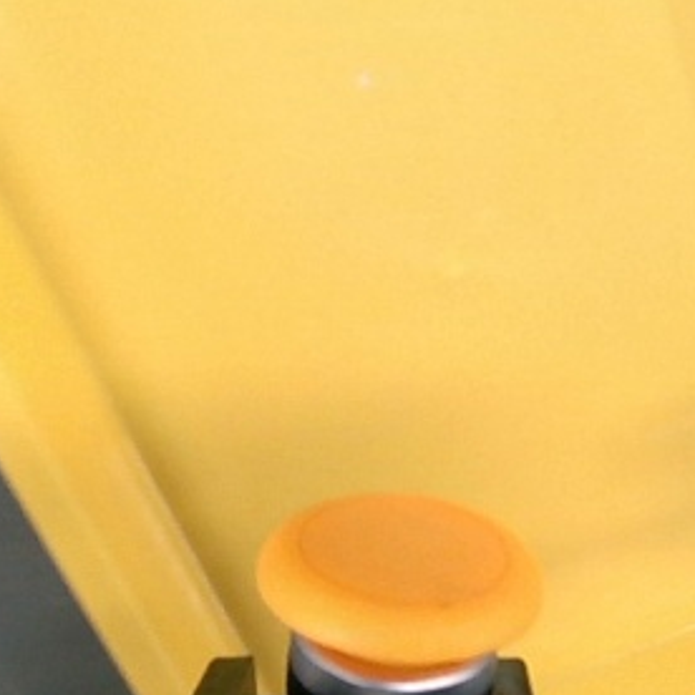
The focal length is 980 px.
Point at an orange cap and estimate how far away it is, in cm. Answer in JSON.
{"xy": [389, 580], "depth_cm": 13.4}
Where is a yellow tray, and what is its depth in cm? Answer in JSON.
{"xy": [298, 139], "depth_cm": 26.5}
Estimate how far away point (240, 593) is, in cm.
30.8
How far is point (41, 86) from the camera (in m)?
0.258
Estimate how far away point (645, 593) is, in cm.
31.4
